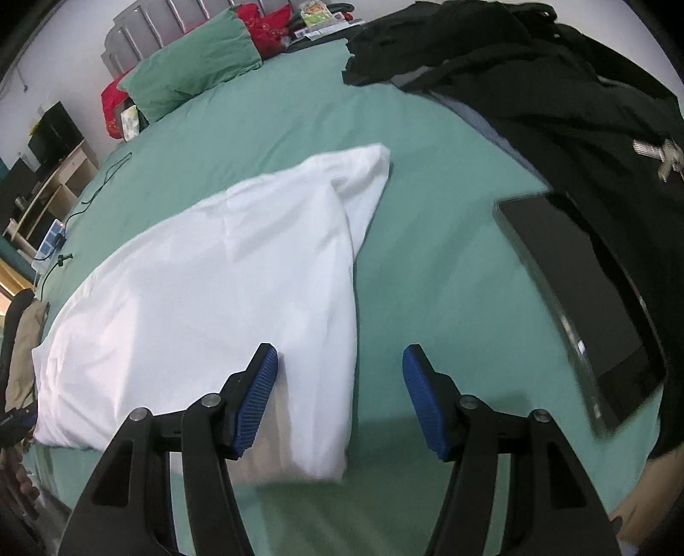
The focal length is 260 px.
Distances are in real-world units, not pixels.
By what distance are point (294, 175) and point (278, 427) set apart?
18.9cm

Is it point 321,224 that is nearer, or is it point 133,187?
point 321,224

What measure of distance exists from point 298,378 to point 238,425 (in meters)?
0.066

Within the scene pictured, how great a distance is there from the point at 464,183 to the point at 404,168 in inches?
2.02

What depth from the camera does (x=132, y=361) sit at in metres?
0.164

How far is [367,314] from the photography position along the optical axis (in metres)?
0.144

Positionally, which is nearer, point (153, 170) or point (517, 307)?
point (517, 307)

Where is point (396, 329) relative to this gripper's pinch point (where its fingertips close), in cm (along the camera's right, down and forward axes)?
(2.9, -1.3, 0.6)

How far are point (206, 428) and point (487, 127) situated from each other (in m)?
0.298

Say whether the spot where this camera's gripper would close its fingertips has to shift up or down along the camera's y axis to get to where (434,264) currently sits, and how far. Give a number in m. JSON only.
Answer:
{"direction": "up", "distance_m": 0.048}

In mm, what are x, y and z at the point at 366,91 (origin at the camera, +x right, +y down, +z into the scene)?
(38, -281, 308)

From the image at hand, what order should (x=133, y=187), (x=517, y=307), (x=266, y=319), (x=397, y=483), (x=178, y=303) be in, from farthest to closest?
(x=133, y=187) → (x=178, y=303) → (x=266, y=319) → (x=517, y=307) → (x=397, y=483)

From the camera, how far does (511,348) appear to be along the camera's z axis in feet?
0.370

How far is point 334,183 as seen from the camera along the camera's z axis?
0.624ft

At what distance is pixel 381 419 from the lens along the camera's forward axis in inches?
4.51

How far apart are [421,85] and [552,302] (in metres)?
0.287

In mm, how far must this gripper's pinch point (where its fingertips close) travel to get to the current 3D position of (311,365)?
19

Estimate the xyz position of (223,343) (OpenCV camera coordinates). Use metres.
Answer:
(-0.074, 0.038, 0.154)

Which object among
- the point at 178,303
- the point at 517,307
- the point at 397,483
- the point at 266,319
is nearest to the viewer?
the point at 397,483

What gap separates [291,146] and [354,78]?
0.203 meters

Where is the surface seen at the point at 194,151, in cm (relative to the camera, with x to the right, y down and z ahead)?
(-24.8, -22.5, 35.7)

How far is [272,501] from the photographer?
10.2cm

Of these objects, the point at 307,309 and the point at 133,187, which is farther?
the point at 133,187

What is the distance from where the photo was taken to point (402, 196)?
18.1 cm

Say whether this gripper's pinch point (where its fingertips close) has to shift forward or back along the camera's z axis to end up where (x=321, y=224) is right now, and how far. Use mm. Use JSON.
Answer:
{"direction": "forward", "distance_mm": 47}

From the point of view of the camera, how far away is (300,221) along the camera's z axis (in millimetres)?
184

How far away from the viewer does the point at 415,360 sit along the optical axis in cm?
10.2
